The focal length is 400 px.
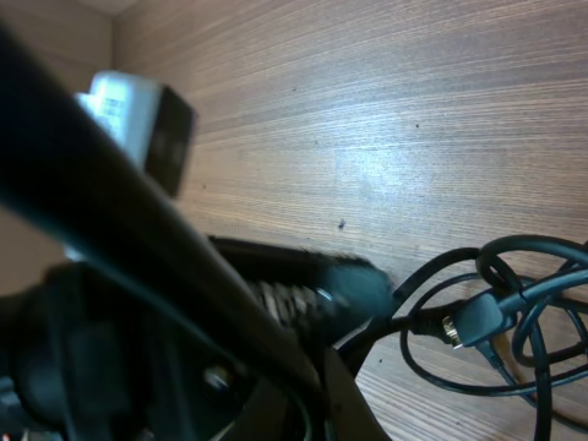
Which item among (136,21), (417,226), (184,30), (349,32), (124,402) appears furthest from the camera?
(136,21)

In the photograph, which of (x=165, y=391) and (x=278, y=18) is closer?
(x=165, y=391)

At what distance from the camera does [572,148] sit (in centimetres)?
28.1

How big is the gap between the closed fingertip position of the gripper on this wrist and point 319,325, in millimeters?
39

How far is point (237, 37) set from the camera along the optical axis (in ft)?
1.819

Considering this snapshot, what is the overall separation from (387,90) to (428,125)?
0.196 feet

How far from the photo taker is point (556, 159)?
287 millimetres

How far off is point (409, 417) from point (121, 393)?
0.329 meters

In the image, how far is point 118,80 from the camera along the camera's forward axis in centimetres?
14.1

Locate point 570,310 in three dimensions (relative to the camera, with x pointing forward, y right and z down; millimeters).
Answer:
(277, 200, 65)

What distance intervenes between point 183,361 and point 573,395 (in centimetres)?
29.9

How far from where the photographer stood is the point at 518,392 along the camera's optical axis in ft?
0.981

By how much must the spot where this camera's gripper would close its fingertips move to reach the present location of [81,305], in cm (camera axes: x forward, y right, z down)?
(2.1, -6.5, -1.0)

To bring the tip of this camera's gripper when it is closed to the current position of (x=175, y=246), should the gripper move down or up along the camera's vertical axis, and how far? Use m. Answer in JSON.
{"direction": "up", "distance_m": 0.032}

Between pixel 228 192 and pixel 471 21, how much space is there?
36.2cm

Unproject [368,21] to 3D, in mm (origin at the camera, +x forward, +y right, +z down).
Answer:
(404, 77, -205)

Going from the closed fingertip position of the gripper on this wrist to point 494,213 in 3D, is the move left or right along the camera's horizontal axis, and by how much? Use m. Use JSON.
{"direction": "right", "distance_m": 0.161}

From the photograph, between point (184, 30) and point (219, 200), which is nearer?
point (219, 200)

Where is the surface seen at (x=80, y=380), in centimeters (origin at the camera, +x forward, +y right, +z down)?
(11.5, -6.1, 4.5)

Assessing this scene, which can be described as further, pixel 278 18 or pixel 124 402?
pixel 278 18

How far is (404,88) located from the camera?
1.229ft

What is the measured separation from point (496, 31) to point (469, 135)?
86mm

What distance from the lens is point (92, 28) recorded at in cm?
81.4

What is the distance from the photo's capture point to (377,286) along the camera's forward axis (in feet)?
0.459

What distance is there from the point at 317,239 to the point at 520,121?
9.11 inches

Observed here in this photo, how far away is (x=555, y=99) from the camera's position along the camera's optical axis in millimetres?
288

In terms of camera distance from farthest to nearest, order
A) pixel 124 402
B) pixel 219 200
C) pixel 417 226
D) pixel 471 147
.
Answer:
pixel 219 200
pixel 417 226
pixel 471 147
pixel 124 402
